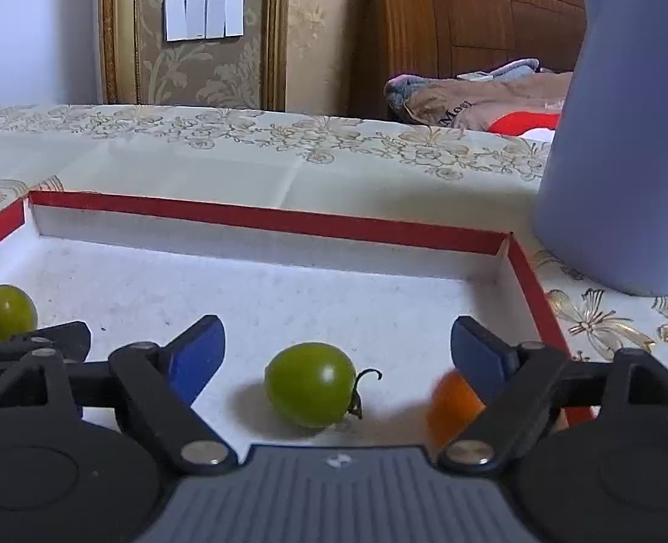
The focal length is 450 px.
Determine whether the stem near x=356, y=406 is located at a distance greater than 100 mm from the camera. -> Yes.
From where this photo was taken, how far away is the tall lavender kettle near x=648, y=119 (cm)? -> Approximately 22.2 cm.
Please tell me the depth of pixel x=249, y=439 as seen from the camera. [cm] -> Approximately 17.5 cm.
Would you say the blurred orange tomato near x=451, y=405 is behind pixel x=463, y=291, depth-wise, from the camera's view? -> No.
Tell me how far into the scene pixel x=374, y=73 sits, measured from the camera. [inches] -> Approximately 41.9 in.
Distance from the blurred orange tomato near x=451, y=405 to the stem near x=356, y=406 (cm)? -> Approximately 4.2 cm.
